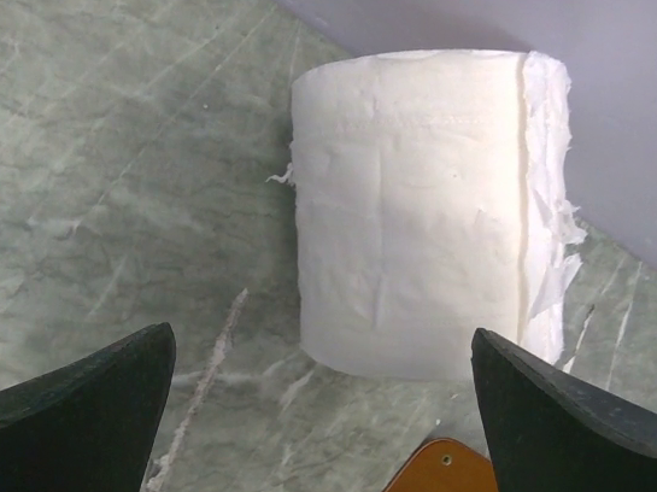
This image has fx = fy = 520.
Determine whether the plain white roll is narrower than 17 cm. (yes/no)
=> Yes.
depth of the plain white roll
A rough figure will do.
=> 16 cm.
